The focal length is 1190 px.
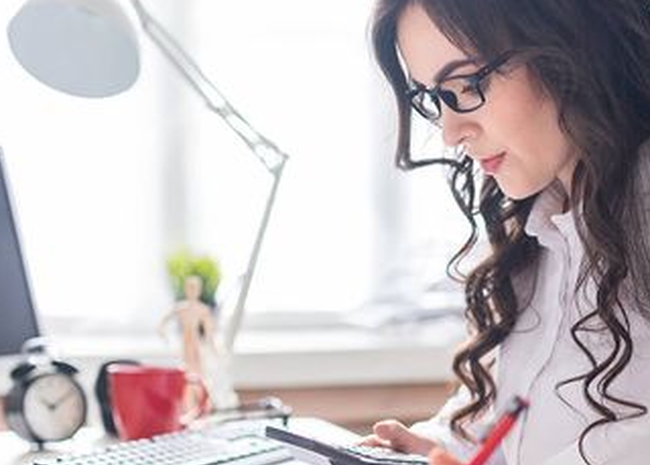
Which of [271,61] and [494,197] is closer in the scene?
[494,197]

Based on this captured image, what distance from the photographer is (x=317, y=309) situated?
9.24 feet

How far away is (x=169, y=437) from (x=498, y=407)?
398 millimetres

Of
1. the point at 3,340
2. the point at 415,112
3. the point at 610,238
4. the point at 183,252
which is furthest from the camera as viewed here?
the point at 183,252

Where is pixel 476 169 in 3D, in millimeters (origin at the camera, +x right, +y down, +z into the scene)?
(173, -72, 1370)

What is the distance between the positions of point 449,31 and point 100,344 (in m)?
1.56

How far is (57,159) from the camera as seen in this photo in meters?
2.63

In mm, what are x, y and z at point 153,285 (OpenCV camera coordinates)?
(-386, 119, 2658)

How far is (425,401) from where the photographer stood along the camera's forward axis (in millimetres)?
2608

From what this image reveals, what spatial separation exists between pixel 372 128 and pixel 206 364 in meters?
1.18

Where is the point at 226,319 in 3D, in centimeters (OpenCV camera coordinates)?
(-17, 15, 206)

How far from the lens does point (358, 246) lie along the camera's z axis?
283 centimetres

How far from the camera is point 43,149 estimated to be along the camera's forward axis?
262 cm

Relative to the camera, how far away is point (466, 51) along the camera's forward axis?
1112 mm

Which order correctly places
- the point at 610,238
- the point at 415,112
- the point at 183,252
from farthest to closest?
the point at 183,252 → the point at 415,112 → the point at 610,238

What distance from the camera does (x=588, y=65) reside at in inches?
43.0

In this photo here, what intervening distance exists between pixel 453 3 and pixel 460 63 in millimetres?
55

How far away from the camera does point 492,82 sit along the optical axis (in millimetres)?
1109

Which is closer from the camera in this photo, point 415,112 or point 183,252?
point 415,112

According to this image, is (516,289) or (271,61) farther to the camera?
(271,61)

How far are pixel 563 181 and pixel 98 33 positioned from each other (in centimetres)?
74

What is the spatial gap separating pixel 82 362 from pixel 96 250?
14.6 inches

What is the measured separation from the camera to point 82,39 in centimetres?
164
